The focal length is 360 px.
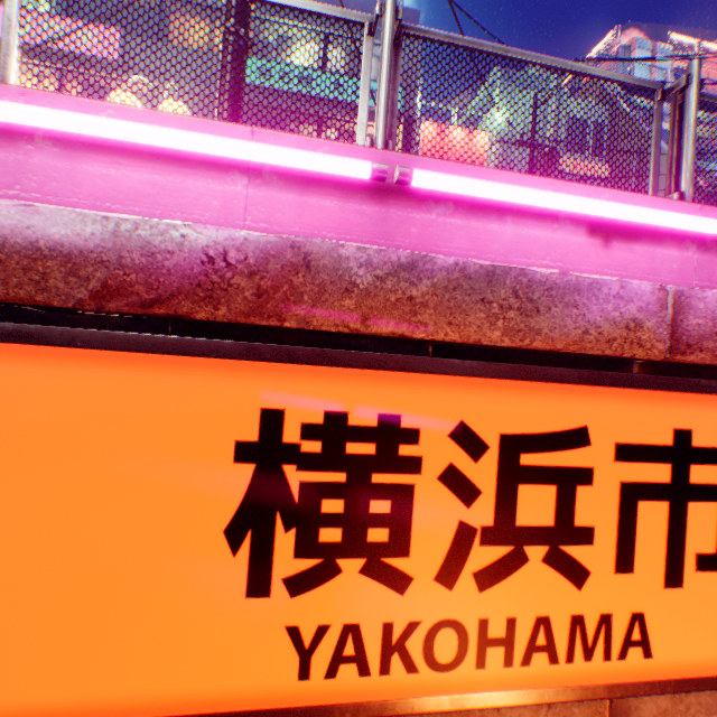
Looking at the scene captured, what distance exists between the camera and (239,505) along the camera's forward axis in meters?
1.55

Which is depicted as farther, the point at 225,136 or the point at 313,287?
the point at 225,136

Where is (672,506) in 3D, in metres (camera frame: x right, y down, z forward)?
(1.67, 0.79, 1.90)

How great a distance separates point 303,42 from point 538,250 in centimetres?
1571

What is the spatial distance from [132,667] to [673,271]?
375 cm

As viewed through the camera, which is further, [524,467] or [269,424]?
[524,467]

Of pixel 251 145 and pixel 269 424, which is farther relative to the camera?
pixel 251 145

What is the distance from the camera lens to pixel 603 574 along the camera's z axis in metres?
1.84

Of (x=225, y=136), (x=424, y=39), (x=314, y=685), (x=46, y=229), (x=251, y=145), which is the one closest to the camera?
(x=46, y=229)

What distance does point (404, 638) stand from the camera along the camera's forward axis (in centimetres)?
167

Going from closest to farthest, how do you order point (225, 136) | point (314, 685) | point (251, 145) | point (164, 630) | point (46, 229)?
point (46, 229), point (164, 630), point (314, 685), point (251, 145), point (225, 136)

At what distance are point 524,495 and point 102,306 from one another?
2.06 m

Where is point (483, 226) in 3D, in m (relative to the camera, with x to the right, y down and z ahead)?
(0.78, -0.82, 2.24)

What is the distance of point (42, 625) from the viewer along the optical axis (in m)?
1.43

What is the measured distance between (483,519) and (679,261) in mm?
2285

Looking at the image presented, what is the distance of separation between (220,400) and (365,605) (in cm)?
114

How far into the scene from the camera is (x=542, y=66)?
2.87 m

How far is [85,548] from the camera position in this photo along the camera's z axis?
4.78ft

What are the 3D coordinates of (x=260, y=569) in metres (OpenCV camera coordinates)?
(-0.43, 0.92, 1.57)

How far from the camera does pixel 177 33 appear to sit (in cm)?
1246

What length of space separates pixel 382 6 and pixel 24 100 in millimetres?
2271

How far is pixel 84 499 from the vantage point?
1.46 metres

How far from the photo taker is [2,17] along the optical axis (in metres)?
10.9
